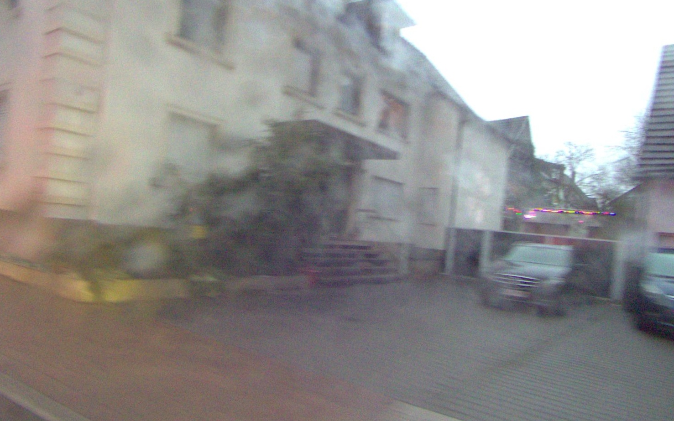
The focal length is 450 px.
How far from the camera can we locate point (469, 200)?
17.1 m

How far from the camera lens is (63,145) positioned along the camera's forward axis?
7.38 metres

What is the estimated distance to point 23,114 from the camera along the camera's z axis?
26.1 feet

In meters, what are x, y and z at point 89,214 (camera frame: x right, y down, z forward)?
(-4.13, 0.08, 7.71)

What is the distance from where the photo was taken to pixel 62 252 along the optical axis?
6.03 meters

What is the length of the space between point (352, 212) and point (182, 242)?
7174 millimetres

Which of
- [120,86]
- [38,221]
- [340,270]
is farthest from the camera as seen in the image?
[340,270]

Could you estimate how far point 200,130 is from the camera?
31.2 ft

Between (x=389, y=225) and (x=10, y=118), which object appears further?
(x=389, y=225)

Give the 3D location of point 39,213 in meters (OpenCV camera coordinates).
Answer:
(-4.71, 0.05, 7.33)

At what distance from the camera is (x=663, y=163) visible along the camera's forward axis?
13.6m

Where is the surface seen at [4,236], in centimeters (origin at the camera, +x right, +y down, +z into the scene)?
(-580, 45, 807)

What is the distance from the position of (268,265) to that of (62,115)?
403 centimetres

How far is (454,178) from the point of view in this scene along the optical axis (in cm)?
1592

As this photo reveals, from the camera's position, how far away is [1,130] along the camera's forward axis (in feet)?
30.2

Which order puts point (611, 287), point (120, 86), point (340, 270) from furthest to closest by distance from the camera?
point (611, 287)
point (340, 270)
point (120, 86)

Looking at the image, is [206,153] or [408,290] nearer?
[206,153]

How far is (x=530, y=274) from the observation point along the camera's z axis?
29.6ft

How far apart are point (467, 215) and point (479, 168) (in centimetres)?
196

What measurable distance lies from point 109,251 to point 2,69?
5306 millimetres

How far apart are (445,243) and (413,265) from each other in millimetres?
2122

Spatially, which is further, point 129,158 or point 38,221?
point 129,158

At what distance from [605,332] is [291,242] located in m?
5.98
